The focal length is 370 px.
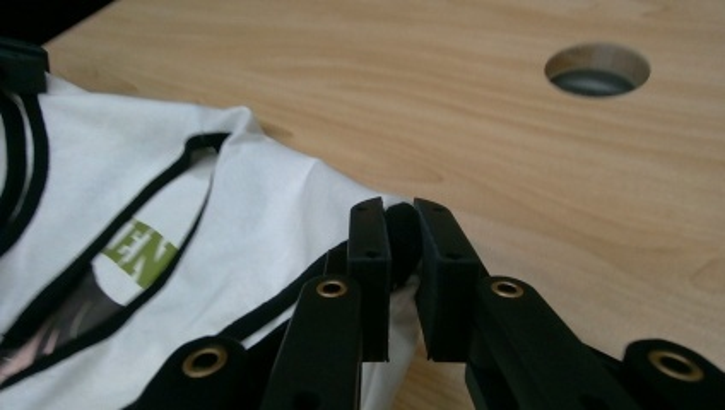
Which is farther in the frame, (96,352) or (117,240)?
(117,240)

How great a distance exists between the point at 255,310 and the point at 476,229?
0.312ft

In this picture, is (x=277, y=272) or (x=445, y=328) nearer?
(x=445, y=328)

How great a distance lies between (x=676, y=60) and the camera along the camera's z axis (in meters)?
0.191

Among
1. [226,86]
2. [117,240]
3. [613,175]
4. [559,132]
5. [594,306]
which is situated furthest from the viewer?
[226,86]

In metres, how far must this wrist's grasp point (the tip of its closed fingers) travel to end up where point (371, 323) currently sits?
0.042

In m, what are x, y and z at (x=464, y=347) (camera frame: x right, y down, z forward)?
(0.021, 0.029, 0.076)

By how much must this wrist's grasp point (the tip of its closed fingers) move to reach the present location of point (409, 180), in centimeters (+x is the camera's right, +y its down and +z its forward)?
(1.5, -1.8, 7.1)

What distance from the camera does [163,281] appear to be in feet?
0.571

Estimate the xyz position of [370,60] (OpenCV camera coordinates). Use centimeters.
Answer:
(0.6, -9.9, 25.5)

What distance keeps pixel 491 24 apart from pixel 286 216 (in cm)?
19.5

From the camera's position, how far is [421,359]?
12.9cm

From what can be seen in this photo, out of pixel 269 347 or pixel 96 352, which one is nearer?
pixel 269 347

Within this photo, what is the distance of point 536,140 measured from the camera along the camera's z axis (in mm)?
180

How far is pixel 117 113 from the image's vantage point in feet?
0.766

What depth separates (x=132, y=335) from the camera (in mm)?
163

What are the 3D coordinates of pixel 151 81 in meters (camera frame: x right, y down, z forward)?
(-0.179, -0.105, 0.313)

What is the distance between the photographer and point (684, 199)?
0.145 meters

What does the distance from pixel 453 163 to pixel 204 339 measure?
149 mm

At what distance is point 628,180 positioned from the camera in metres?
0.156

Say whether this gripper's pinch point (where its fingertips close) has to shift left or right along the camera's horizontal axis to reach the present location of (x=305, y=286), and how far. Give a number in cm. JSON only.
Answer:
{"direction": "left", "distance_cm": 1.9}

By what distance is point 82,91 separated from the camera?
0.244 metres

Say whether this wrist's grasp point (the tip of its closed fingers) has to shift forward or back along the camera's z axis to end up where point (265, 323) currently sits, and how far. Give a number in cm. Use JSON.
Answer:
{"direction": "forward", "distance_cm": 2.2}

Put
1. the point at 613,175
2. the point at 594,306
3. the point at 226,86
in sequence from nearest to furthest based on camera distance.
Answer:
the point at 594,306 → the point at 613,175 → the point at 226,86

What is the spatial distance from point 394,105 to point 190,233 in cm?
13.3

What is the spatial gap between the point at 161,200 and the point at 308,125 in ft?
0.310

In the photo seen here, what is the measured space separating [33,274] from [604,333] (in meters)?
0.269
